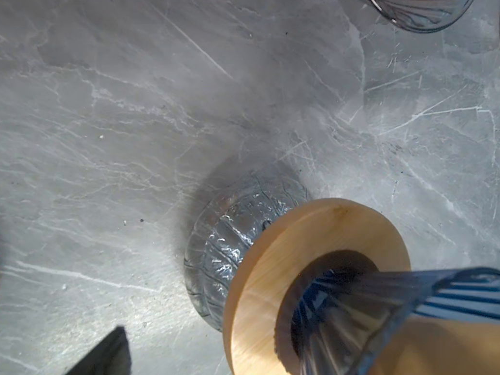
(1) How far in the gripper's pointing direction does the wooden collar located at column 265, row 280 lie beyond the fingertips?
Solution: I'd say 4 centimetres.
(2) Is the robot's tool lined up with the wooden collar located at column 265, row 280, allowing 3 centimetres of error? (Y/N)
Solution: Y
